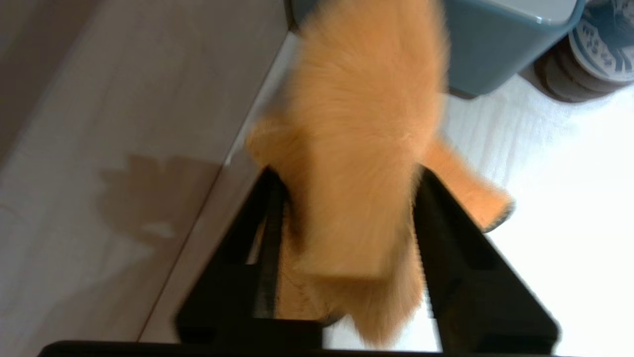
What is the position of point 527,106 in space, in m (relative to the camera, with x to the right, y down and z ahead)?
(0.166, -0.061, 0.255)

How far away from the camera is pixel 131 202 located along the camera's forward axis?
0.159 m

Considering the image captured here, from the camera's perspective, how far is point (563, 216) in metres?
0.242

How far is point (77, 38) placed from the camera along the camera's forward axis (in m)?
0.100

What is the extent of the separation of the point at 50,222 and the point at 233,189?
135mm

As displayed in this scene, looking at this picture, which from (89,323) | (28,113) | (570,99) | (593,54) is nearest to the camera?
(28,113)

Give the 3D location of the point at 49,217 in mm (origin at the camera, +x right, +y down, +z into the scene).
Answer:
(-96, 12, 114)

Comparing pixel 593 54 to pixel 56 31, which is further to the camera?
pixel 593 54

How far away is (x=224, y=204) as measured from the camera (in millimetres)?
246

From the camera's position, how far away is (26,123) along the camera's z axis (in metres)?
0.095

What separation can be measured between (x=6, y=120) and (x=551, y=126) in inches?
12.54

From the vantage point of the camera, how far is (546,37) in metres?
0.172

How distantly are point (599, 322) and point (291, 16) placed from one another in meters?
0.321

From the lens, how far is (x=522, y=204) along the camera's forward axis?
0.243 m

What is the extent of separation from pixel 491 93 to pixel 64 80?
271 millimetres

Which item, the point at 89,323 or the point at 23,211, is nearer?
the point at 23,211

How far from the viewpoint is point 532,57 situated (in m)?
0.192

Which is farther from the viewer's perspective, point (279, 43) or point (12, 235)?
point (279, 43)

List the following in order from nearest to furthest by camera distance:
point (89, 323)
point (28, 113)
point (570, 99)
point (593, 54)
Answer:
point (28, 113)
point (89, 323)
point (593, 54)
point (570, 99)

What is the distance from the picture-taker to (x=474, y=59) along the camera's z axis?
211 millimetres

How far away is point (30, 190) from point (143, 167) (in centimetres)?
5.6

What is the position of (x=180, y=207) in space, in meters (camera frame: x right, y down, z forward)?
(-0.092, 0.016, 0.213)

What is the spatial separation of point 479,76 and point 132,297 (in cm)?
27.2
